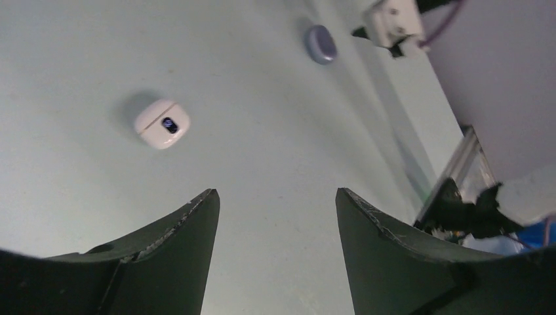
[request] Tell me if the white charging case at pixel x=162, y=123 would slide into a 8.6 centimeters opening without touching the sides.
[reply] yes
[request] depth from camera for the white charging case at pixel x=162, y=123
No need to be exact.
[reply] 30 centimeters
